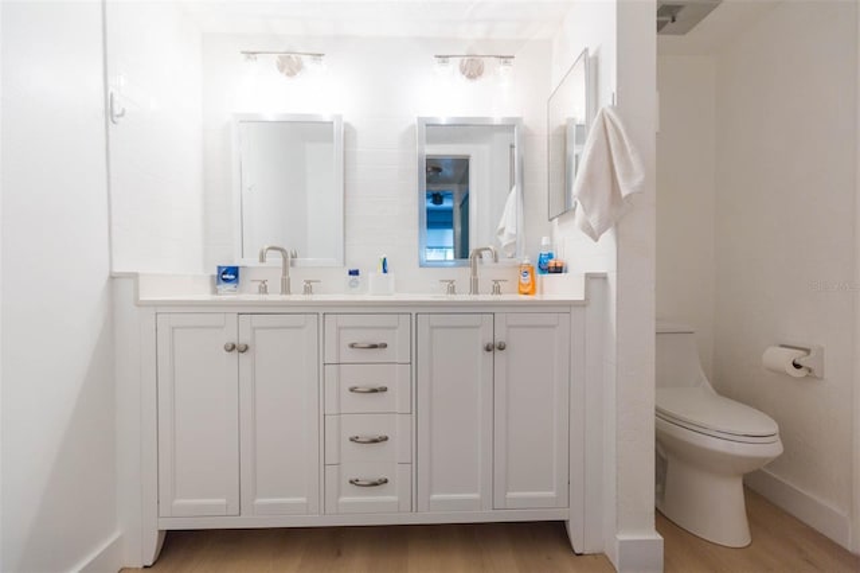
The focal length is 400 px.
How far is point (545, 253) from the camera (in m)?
1.942
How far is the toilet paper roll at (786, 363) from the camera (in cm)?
168.9
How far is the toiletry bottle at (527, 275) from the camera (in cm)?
194.8
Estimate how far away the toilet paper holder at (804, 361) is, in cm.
164.4
